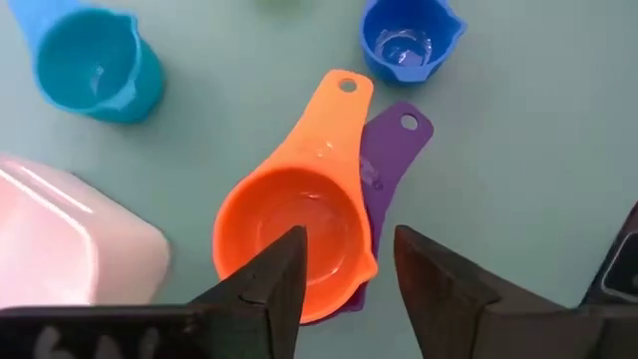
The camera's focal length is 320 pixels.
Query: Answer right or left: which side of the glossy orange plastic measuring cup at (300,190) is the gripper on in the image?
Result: right
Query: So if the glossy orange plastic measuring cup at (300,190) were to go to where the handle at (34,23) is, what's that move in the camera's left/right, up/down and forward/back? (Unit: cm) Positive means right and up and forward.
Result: (-17.8, 10.9, 4.5)
